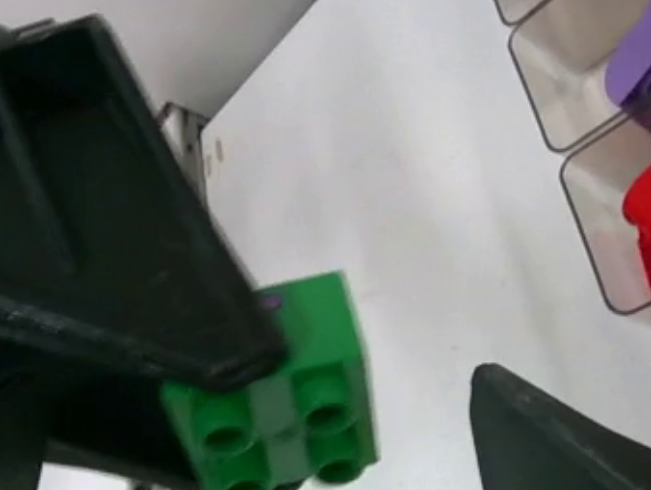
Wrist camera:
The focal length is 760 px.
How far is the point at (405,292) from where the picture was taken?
0.471 metres.
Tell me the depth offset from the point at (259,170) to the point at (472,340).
-0.225 metres.
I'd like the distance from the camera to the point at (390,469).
0.440 metres.
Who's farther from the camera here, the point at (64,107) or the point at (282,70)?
The point at (282,70).
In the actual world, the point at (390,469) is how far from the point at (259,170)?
0.297 metres.
